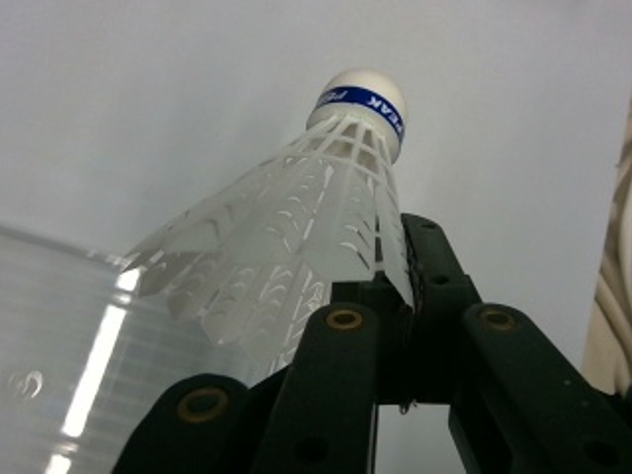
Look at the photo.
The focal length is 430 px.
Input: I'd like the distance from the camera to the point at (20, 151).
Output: 10.5 in
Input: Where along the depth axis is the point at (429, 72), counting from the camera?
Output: 11.2 in
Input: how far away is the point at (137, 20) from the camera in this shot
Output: 11.1 in
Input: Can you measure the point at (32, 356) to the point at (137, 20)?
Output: 8.3 in
